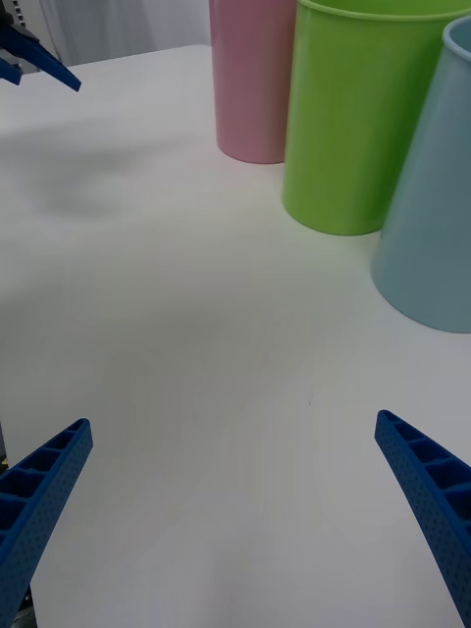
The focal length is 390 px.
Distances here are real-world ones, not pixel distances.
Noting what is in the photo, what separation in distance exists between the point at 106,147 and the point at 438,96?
499 mm

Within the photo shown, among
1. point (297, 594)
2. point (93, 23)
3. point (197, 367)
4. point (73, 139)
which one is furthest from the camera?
point (93, 23)

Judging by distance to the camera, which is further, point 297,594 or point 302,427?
point 302,427

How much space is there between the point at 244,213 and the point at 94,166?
0.833ft

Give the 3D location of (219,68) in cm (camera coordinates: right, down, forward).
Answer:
(-1.6, -33.6, 51.5)

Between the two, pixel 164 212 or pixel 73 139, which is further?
pixel 73 139

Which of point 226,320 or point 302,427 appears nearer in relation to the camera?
point 302,427

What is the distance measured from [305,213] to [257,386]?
240 millimetres

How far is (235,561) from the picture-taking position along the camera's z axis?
10.07 inches

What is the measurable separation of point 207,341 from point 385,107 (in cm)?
27.4

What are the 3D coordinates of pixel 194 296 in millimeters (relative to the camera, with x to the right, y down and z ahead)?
(-39, -21, 409)

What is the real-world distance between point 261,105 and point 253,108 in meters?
0.01

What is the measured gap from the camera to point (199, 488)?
0.940 ft

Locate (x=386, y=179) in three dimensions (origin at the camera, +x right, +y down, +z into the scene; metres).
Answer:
(0.168, -0.150, 0.416)

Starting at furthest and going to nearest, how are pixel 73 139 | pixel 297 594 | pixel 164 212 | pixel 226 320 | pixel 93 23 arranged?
pixel 93 23
pixel 73 139
pixel 164 212
pixel 226 320
pixel 297 594

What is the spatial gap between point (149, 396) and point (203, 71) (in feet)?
2.57

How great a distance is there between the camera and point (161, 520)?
0.27m

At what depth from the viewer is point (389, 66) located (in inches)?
12.86

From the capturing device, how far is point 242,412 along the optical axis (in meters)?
0.33

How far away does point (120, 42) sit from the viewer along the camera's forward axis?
5.044 ft

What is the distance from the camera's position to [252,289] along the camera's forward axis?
16.35 inches

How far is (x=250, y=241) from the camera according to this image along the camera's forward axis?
1.530ft

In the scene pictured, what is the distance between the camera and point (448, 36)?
0.874 ft
